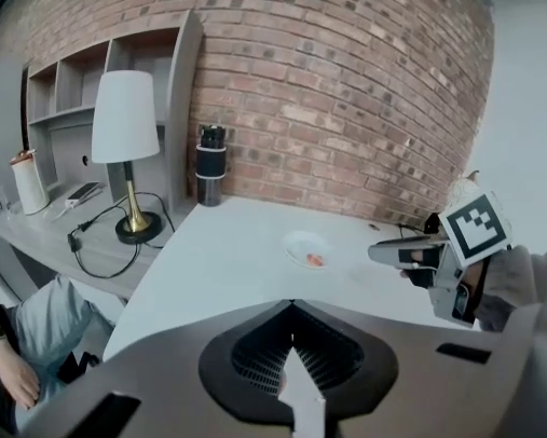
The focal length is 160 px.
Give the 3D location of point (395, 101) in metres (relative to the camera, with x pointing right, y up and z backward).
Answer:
(0.452, 0.456, -0.445)

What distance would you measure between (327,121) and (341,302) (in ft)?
1.840

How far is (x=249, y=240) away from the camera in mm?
434

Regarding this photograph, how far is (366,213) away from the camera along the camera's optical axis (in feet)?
2.271

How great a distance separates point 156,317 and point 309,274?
1.029 ft

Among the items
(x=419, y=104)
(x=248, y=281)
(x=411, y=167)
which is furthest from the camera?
(x=411, y=167)

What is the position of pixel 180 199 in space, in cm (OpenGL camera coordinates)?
(-33.7, 7.3, -55.6)

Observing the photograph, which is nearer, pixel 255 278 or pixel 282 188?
pixel 255 278

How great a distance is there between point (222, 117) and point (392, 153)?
26.30 inches

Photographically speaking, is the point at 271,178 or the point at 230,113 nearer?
the point at 230,113

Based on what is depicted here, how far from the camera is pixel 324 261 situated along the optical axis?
0.404 m

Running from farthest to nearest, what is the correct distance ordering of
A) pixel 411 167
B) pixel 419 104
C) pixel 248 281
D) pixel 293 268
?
pixel 411 167 → pixel 419 104 → pixel 293 268 → pixel 248 281

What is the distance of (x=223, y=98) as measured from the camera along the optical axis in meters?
0.465

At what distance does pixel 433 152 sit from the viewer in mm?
531

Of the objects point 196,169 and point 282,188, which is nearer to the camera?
point 196,169

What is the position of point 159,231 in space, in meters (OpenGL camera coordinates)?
(-0.319, -0.033, -0.410)

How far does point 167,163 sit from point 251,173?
0.285m

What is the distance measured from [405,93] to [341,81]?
277 mm

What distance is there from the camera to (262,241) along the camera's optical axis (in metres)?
0.439

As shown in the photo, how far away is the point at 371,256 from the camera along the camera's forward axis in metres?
0.228

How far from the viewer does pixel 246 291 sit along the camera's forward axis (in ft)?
0.974

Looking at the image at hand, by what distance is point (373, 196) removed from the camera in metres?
0.652

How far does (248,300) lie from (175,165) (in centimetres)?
45.7
